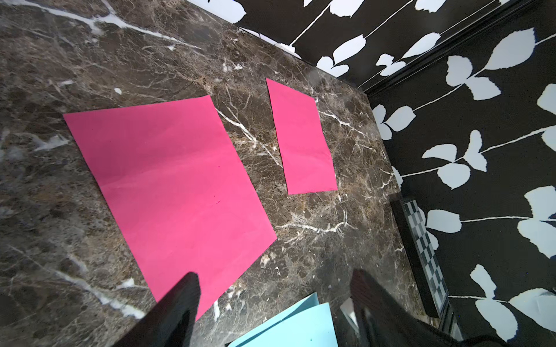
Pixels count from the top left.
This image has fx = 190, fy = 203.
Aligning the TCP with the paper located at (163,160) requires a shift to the left.
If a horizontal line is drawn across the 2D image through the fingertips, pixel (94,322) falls below it.
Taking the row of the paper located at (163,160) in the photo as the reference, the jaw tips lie below it.
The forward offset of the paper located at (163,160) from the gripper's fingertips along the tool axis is 0.127 meters.
